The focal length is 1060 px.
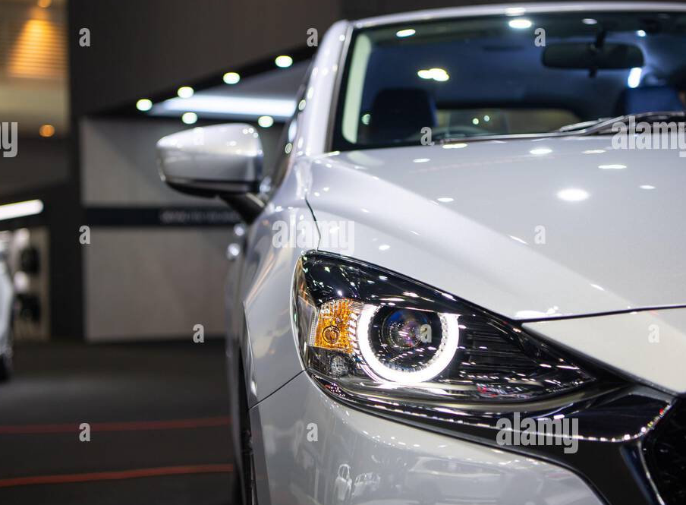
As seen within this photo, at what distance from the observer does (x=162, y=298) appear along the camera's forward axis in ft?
56.4

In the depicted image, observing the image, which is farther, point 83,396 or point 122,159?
point 122,159

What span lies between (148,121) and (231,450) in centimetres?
1204

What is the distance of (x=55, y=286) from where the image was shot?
18049 millimetres

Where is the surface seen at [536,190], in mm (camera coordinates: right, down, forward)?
(335, -108, 1851)

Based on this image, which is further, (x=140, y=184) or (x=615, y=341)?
(x=140, y=184)

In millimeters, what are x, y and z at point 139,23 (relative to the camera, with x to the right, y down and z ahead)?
(-2809, -3158, 14563)

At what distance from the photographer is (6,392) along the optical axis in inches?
356

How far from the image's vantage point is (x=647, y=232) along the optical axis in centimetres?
170

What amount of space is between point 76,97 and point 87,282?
2.94 meters

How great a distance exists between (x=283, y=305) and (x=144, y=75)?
1331 centimetres

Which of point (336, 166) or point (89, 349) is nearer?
point (336, 166)

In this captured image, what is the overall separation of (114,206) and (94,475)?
1233cm

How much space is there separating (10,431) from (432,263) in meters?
5.47

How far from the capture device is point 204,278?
1758cm

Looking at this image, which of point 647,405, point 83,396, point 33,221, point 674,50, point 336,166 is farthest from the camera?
point 33,221

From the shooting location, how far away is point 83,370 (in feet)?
37.4

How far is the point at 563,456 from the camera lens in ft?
4.73

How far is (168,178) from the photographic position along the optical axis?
270 cm

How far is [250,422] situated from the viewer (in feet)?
6.65

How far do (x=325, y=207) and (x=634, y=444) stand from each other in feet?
2.63

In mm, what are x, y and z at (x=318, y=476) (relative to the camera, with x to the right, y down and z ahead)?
(-37, 333, 1569)

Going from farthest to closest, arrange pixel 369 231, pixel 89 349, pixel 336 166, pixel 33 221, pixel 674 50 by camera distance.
pixel 33 221, pixel 89 349, pixel 674 50, pixel 336 166, pixel 369 231
